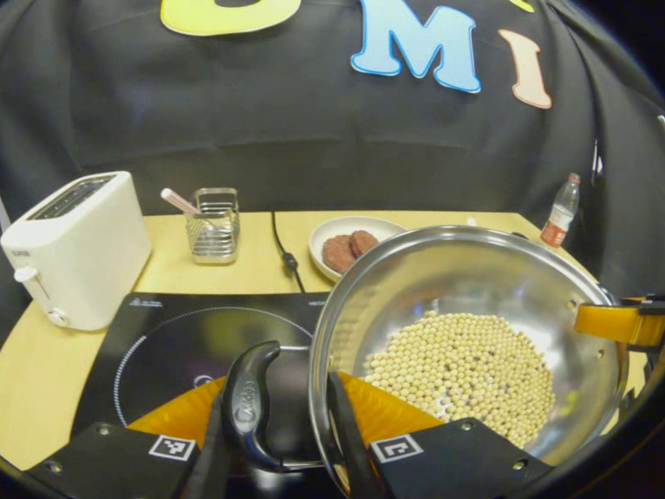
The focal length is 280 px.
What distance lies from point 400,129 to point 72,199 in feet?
2.24

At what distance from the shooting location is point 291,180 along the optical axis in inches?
24.35

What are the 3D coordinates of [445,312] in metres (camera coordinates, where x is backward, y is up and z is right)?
(-0.238, -0.066, 0.106)

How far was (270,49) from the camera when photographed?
0.42 m

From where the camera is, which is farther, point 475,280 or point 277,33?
point 277,33

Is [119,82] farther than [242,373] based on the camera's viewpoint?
Yes

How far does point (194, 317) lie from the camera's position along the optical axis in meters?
0.27

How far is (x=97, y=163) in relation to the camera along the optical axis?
0.44m

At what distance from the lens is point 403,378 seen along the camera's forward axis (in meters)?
0.18

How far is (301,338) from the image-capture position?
26.5 cm

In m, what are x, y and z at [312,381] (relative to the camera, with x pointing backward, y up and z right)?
(-0.112, -0.067, -0.007)

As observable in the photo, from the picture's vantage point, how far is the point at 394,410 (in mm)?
91

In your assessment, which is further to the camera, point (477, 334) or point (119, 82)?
point (119, 82)

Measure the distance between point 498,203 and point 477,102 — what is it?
35.7 cm

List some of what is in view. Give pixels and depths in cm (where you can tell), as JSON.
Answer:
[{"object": "pot", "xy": [469, 295], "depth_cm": 24.3}, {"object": "induction cooktop", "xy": [166, 338], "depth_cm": 23.9}, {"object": "white toaster", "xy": [79, 247], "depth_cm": 22.1}, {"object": "wire holder", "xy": [214, 226]}]

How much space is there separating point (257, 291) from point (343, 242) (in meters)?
0.19

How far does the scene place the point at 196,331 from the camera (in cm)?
25.4

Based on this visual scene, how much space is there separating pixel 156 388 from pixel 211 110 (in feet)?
1.85
